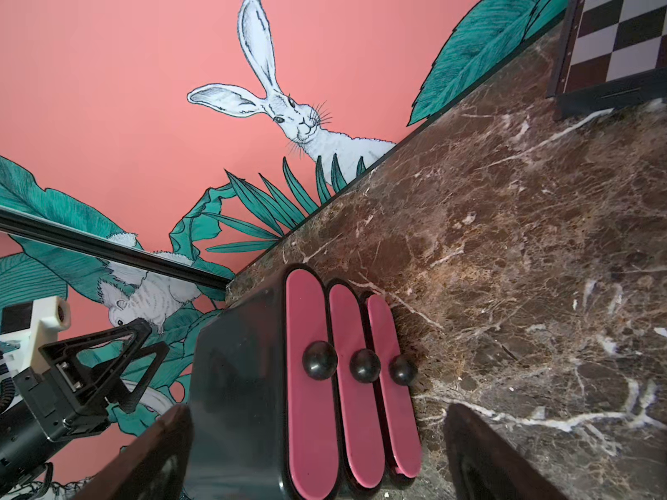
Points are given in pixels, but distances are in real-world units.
Q: Please compute the straight-line distance between the spot at pixel <447, 379> and the spot at pixel <136, 141>.
A: approx. 22.4 in
Q: What's the camera's distance to the spot at pixel <136, 141>?
A: approx. 18.0 in
Q: Could you tell me how far apart the spot at pixel <443, 368> and the spot at pixel <187, 266> really are?
A: approx. 27.4 in
Q: Report the depth value at the spot at pixel <443, 368>.
A: approx. 12.4 in
Q: How far is the spot at pixel <447, 379> from where the picture was taken?
A: approx. 12.2 in
Q: From this vantage point, how far off is the spot at pixel <417, 54>?
A: approx. 15.6 in
Q: Of the spot at pixel <440, 48> and the spot at pixel <187, 266>, which sits deeper in the scene?
A: the spot at pixel <187, 266>
Q: What is the direct line distance between the spot at pixel <143, 267> and the spot at pixel <440, 48>?
A: approx. 30.0 in
